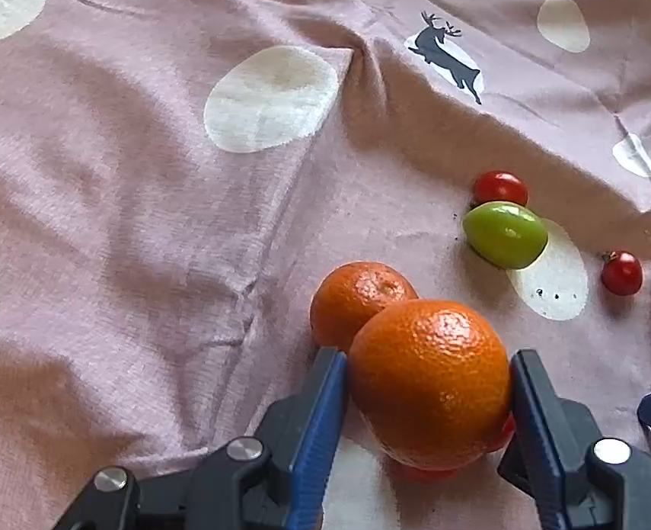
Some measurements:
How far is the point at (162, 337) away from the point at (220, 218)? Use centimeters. 5.0 cm.
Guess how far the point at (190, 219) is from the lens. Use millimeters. 180 mm.
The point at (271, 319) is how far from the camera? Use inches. 6.9 in.
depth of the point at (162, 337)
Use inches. 6.0 in.
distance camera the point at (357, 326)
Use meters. 0.162 m.
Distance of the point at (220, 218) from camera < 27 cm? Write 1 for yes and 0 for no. 1
